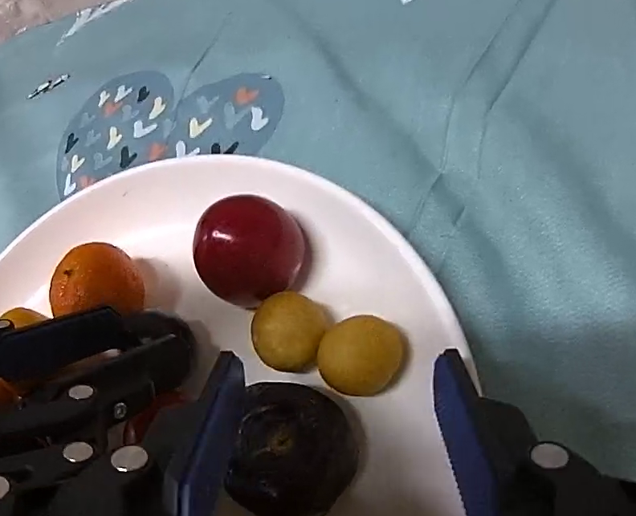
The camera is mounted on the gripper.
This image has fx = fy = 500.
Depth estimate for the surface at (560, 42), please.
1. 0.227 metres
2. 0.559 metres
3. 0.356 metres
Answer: 1
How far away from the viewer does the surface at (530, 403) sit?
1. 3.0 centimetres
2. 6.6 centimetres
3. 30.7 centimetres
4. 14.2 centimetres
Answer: 4
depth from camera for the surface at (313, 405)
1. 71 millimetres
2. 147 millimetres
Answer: 2
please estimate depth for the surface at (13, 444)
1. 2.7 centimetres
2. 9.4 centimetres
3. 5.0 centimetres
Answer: 2
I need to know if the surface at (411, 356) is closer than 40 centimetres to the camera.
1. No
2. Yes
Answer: 2
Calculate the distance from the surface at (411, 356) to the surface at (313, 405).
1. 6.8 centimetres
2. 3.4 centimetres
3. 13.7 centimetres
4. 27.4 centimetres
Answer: 2
